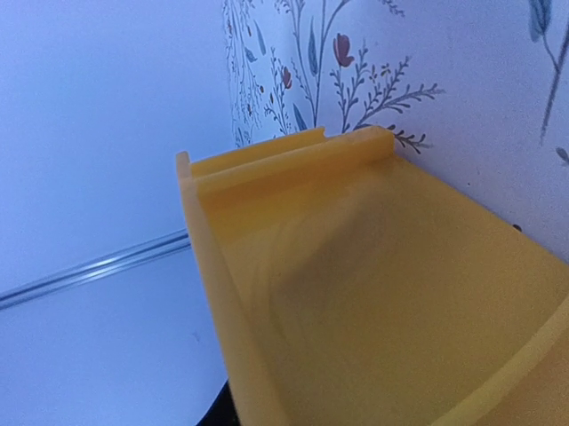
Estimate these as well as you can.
(1) which way to nudge the arm for the curled pale blue leaf seen at [260, 35], left or right
Solution: Left.
(2) How far in front of the tool tip does the curled pale blue leaf seen at [260, 35] sit along the gripper's pointing direction, ignoring sideways offset? Answer in centimeters.
Solution: ~17.5 centimeters.
(3) Up or down, in the image from the gripper's camera, to point the fingers at the curled pale blue leaf seen at [260, 35]?
Solution: Up.
